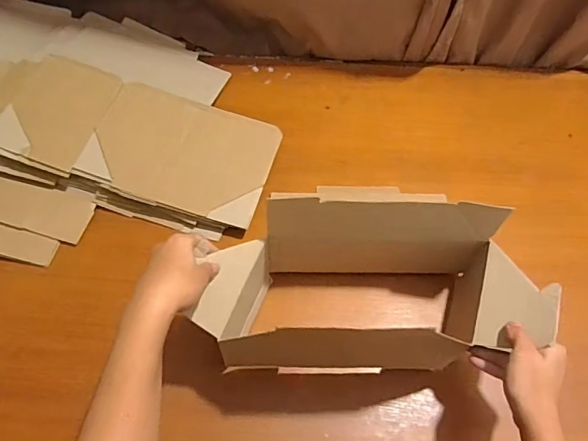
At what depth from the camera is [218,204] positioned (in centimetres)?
67.4

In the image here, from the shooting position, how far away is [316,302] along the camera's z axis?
2.072 ft

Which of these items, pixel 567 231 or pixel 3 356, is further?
pixel 567 231

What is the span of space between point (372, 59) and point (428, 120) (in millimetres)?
178

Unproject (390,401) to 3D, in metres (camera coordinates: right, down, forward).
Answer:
(0.119, 0.223, 0.576)

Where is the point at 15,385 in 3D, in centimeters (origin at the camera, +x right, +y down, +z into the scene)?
(-35.1, 20.8, 59.0)

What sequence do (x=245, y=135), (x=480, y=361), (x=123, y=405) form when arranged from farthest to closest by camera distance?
(x=245, y=135) → (x=480, y=361) → (x=123, y=405)

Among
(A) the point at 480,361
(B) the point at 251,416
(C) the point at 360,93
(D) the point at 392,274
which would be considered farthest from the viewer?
(C) the point at 360,93

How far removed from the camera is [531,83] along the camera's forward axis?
2.744 ft

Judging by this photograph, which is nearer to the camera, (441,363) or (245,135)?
(441,363)

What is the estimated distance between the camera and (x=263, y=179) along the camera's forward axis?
70.2cm

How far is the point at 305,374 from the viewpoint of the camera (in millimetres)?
592

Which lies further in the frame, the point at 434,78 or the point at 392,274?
the point at 434,78

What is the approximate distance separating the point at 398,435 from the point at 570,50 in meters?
0.719

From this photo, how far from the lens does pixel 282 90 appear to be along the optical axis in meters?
0.819

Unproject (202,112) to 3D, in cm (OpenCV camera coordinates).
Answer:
(-14.3, -17.0, 73.3)

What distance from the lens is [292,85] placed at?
0.827 metres

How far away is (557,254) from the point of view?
65.6 centimetres

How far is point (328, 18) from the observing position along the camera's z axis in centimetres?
76.8

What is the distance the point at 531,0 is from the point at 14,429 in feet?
3.168

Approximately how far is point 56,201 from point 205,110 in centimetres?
26.0

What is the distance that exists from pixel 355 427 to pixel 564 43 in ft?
2.402

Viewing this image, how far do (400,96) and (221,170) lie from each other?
1.140ft
